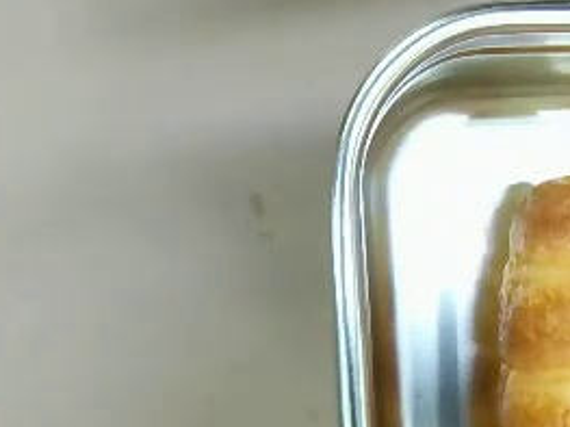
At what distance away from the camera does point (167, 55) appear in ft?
1.110

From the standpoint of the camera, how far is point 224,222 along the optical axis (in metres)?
0.333

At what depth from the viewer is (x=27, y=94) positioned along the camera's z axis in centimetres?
33.8

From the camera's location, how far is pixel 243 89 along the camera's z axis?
1.104 feet

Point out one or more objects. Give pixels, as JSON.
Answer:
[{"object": "steel pan", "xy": [397, 152]}]

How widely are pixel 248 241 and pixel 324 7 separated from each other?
10.8cm

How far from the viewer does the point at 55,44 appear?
340 millimetres

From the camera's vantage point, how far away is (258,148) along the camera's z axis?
0.335 m

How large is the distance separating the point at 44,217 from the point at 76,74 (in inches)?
2.52

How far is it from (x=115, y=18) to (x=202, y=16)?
0.039m

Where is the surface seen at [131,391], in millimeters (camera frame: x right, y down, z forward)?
(-67, 75, 328)

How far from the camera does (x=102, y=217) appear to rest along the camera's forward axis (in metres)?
0.334

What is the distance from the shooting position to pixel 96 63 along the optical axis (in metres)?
0.339

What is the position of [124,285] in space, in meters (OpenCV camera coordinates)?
(-0.069, 0.029, 0.332)

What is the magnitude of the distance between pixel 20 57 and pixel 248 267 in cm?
14.1
